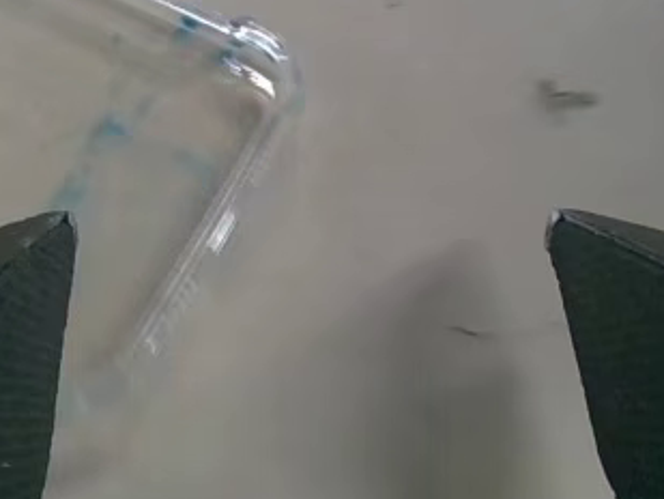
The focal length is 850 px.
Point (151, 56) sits 12.8 centimetres from the camera.
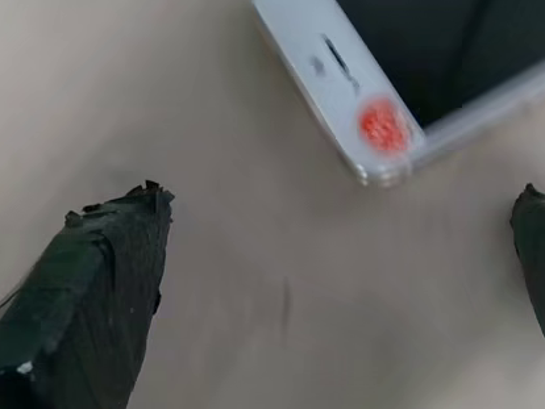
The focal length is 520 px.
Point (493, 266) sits 9.6 centimetres from the camera.
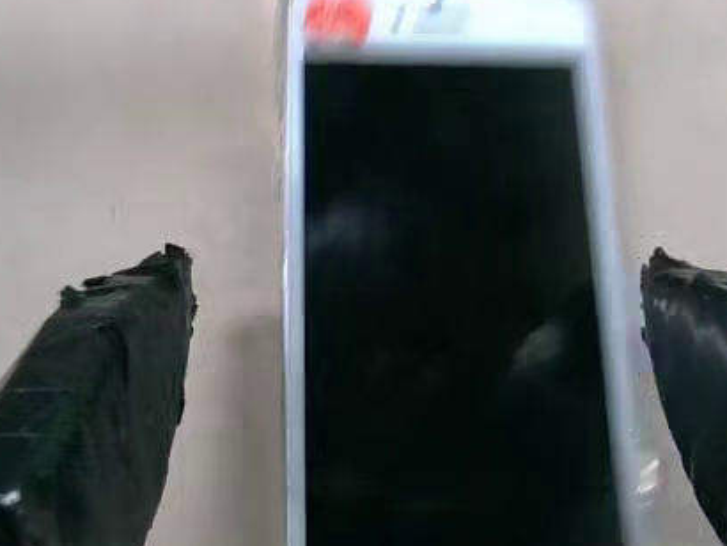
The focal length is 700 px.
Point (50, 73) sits 12.9 centimetres from the camera.
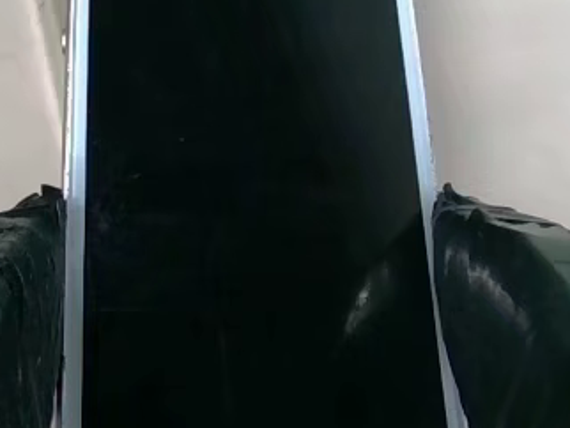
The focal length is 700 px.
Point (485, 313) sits 8.7 centimetres from the camera.
